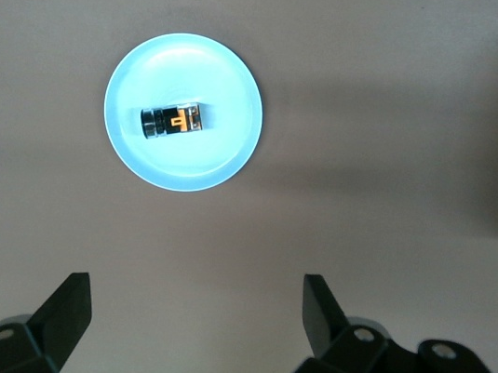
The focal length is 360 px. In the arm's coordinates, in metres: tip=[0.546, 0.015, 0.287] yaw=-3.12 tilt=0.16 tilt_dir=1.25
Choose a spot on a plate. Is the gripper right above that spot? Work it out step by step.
Plate: at (190, 168)
Going straight down, the gripper lands at: (223, 152)
Gap right in the image ≈ -0.043 m
Gap up in the image ≈ -0.021 m
Image right, in the arm's axes = (cos(yaw), sin(yaw)) = (cos(-3.12), sin(-3.12)) = (-1.000, -0.022)
Image up, in the arm's axes = (-sin(yaw), cos(yaw)) = (0.022, -1.000)
Move = gap right * image right + gap up * image up = -0.043 * (-1.000, -0.022) + (-0.021) * (0.022, -1.000) = (0.043, 0.022) m
Goal = tip + move = (0.546, 0.015) + (0.043, 0.022) = (0.589, 0.037) m
Distance to move = sqrt(0.043^2 + 0.022^2) = 0.048 m
Lined up (within 0.02 m)? 0.048 >= 0.02, so no
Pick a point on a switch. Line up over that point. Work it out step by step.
Switch: at (172, 121)
Going straight down, the gripper lands at: (223, 152)
Gap right in the image ≈ -0.055 m
Gap up in the image ≈ 0.044 m
Image right, in the arm's axes = (cos(yaw), sin(yaw)) = (cos(-3.12), sin(-3.12)) = (-1.000, -0.022)
Image up, in the arm's axes = (-sin(yaw), cos(yaw)) = (0.022, -1.000)
Move = gap right * image right + gap up * image up = -0.055 * (-1.000, -0.022) + 0.044 * (0.022, -1.000) = (0.056, -0.043) m
Goal = tip + move = (0.546, 0.015) + (0.056, -0.043) = (0.602, -0.028) m
Distance to move = sqrt(0.056^2 + (-0.043)^2) = 0.071 m
Lined up to begin with (within 0.02 m)? 0.071 >= 0.02, so no
